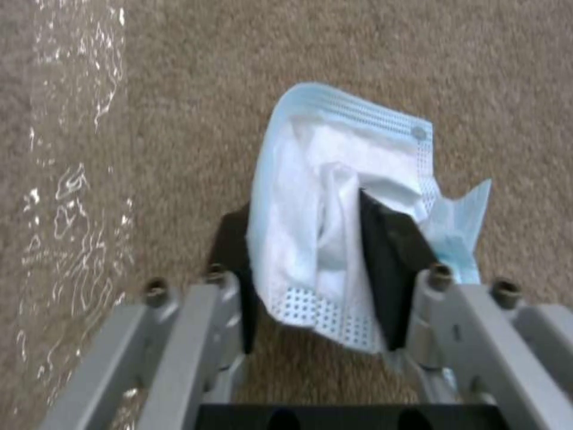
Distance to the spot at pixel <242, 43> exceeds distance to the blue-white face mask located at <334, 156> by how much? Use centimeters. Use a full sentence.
Compared with the blue-white face mask located at <334, 156>, the spot at pixel <242, 43> is farther from the lens by 3.5 cm.

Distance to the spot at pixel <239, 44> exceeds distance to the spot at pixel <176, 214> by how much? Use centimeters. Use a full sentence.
Compared with the spot at pixel <176, 214>, the spot at pixel <239, 44> is farther from the lens by 2.8 cm.

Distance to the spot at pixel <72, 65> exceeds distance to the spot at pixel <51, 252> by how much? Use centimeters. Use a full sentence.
Compared with the spot at pixel <51, 252>, the spot at pixel <72, 65> is farther from the lens by 2.2 cm.

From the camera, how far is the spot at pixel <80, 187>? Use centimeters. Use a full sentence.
The distance between the lens and the spot at pixel <80, 187> is 12.5 cm.

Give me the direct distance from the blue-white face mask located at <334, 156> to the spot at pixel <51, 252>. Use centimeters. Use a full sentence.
The segment joining the blue-white face mask located at <334, 156> and the spot at pixel <51, 252> has a length of 11.9 cm.

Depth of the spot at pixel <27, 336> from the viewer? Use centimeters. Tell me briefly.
The depth of the spot at pixel <27, 336> is 10.8 cm.

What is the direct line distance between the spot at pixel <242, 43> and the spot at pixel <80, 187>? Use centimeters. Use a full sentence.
distance from the spot at pixel <242, 43> to the spot at pixel <80, 187> is roughly 9.5 cm

